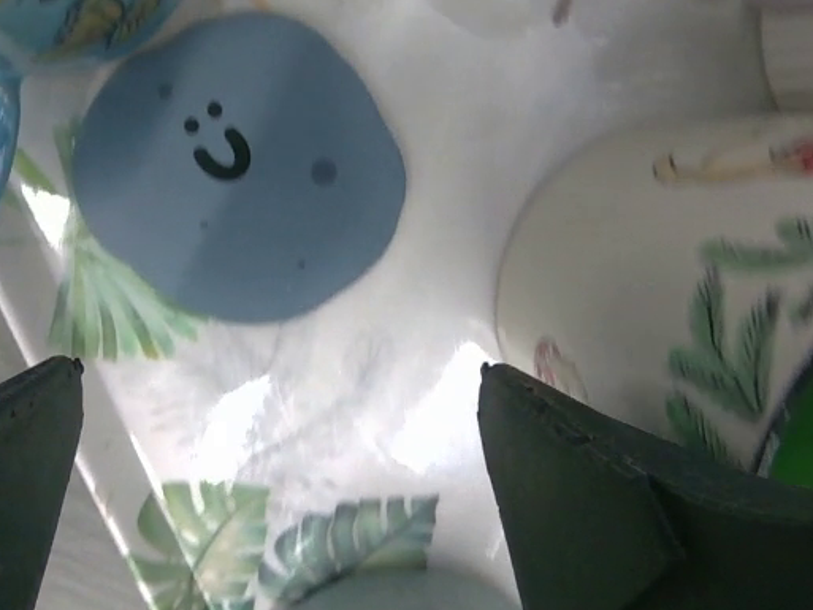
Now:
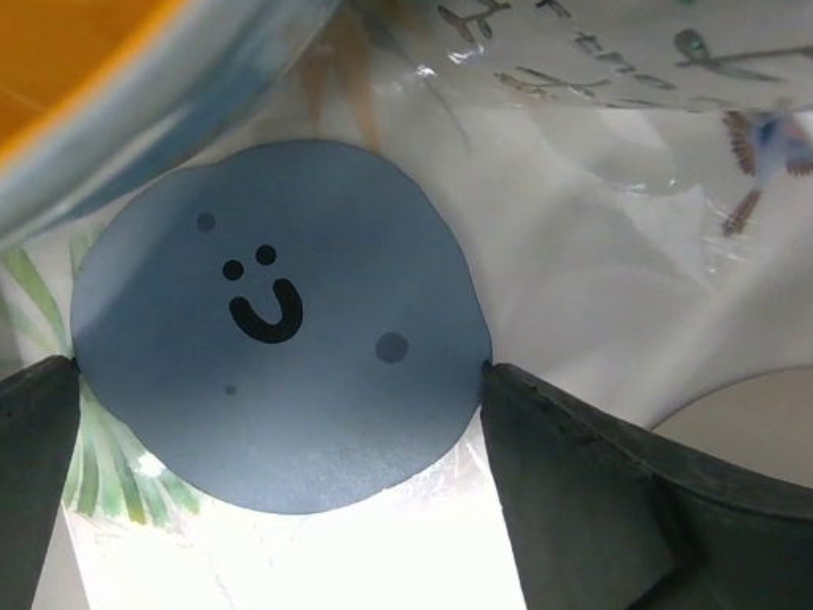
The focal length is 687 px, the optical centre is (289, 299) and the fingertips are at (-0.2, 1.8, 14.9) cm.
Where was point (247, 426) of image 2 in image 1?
[223, 254]
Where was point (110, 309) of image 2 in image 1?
[101, 171]
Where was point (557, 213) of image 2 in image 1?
[417, 31]
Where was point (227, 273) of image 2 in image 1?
[187, 129]
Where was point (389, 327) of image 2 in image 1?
[319, 155]
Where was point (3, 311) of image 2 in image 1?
[19, 205]
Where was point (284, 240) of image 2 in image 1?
[227, 95]
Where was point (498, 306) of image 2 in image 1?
[396, 120]
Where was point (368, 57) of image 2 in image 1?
out of view
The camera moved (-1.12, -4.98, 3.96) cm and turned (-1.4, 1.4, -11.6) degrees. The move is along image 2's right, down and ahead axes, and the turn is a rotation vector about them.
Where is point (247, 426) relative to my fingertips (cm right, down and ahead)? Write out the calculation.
Same point in image 1: (223, 254)
Lens distortion: small
Without the rotation = (223, 254) rotated by (1.4, -1.4, 11.6) degrees = (218, 223)
Parallax in y = 223 - 426 = -203 px
Pixels from centre = 223 - 299 = -76 px
Depth = (focal length * move down - pixels from centre * move ahead) / parallax = (687 * (-4.98) - (-76) * 3.96) / (-203) = (-3421.26 - (-300.96)) / (-203) = -3120.3 / (-203) = 15.4 cm
Right of the camera = (x - centre x) * depth / focal length = (247 - 289) * 15.4 / 687 = -0.9 cm
Down from the camera = (y - centre y) * depth / focal length = (426 - 299) * 15.4 / 687 = 2.8 cm
From the fingertips = (right, down, depth) - fingertips = (-0.9, 2.8, 15.4) - (-0.2, 1.8, 14.9) = (-0.7, 1.0, 0.5) cm
Would the fingertips close on that exact spot? maybe
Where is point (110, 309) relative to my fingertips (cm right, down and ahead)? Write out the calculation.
Same point in image 1: (101, 171)
Lens distortion: small
Without the rotation = (101, 171) rotated by (1.4, -1.4, 11.6) degrees = (114, 115)
Parallax in y = 115 - 309 = -194 px
Pixels from centre = 115 - 299 = -184 px
Depth = (focal length * move down - pixels from centre * move ahead) / parallax = (687 * (-4.98) - (-184) * 3.96) / (-194) = (-3421.26 - (-728.64)) / (-194) = -2692.62 / (-194) = 13.9 cm
Right of the camera = (x - centre x) * depth / focal length = (110 - 289) * 13.9 / 687 = -3.6 cm
Down from the camera = (y - centre y) * depth / focal length = (309 - 299) * 13.9 / 687 = 0.2 cm
From the fingertips = (right, down, depth) - fingertips = (-3.6, 0.2, 13.9) - (-0.2, 1.8, 14.9) = (-3.4, -1.6, -1.0) cm
Would the fingertips close on that exact spot? no
